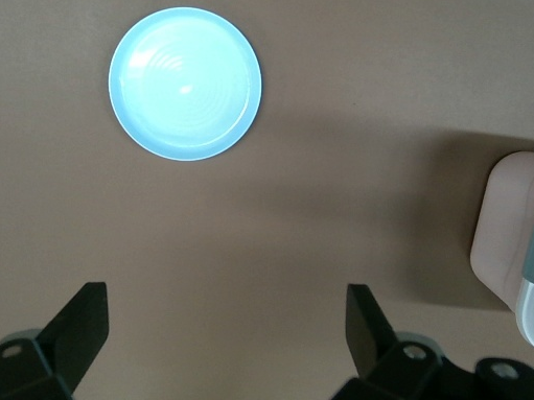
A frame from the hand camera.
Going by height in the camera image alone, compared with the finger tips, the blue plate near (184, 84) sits higher.
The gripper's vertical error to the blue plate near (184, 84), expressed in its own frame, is 11.9 centimetres up.
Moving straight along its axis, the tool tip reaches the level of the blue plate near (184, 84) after 35.3 centimetres.
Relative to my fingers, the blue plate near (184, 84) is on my left.
